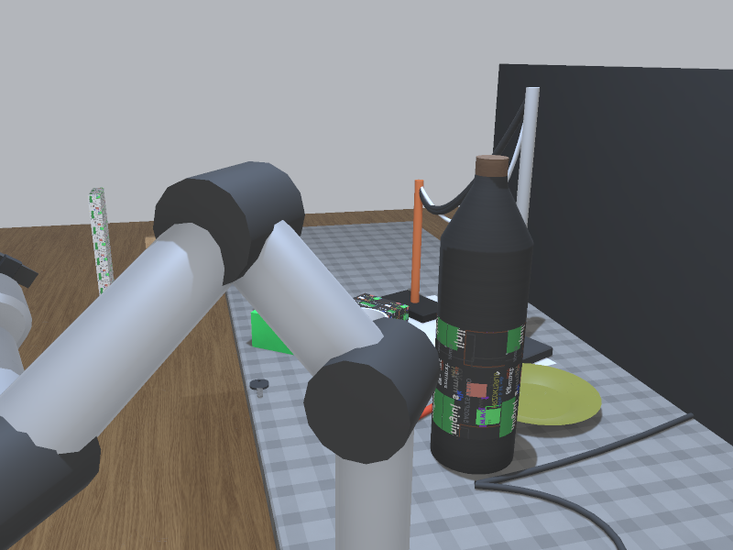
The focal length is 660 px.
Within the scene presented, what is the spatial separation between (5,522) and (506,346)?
0.441m

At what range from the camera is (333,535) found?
1.894 ft

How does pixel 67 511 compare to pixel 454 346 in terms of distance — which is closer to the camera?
pixel 454 346

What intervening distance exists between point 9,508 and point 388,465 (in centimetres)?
21.0

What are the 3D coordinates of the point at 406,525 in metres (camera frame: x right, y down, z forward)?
(0.027, 0.168, 0.443)

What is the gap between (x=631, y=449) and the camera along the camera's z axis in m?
0.712

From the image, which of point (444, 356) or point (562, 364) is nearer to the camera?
point (444, 356)

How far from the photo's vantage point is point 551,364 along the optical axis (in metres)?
0.908

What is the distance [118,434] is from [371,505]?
204.8 centimetres

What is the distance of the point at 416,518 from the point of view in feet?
1.970

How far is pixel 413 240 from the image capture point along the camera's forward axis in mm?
1057

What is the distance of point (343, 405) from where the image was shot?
394 millimetres

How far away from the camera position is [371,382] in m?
0.383

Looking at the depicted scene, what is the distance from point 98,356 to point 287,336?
4.35 inches

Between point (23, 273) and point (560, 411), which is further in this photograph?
point (560, 411)

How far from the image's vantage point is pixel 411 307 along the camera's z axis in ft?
3.500

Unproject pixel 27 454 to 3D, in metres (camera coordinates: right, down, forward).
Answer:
(-0.164, 0.087, 0.321)
